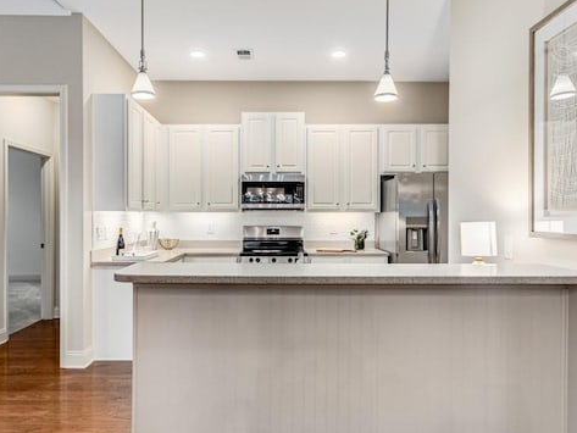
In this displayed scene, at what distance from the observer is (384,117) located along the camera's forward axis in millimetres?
5480

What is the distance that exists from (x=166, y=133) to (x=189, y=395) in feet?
12.3

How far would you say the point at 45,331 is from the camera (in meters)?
4.92

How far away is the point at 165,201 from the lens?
203 inches

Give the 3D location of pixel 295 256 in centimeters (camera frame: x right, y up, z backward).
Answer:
(8, -45, -500)

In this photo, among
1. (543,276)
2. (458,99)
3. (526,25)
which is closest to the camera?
(543,276)

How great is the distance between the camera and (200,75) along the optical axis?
519cm

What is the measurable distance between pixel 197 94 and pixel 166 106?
1.34 ft

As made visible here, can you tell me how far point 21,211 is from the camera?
27.3 ft

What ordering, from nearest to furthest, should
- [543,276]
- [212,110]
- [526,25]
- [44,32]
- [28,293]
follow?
[543,276] → [526,25] → [44,32] → [212,110] → [28,293]

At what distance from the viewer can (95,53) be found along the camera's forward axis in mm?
3927

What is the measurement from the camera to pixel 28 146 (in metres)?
4.92

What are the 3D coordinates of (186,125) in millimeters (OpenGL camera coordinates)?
(-1237, 1101, -5248)

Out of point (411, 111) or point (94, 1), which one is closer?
point (94, 1)

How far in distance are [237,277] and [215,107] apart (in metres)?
4.02

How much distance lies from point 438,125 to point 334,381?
4.00 meters

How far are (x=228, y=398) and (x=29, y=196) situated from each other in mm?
8029

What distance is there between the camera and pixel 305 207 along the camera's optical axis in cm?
520

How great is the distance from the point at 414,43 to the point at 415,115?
137 centimetres

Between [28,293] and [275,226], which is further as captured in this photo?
[28,293]

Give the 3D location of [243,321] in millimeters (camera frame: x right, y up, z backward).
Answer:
(-209, -481, -2026)

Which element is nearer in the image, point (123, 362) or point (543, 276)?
point (543, 276)

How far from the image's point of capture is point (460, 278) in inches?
72.3
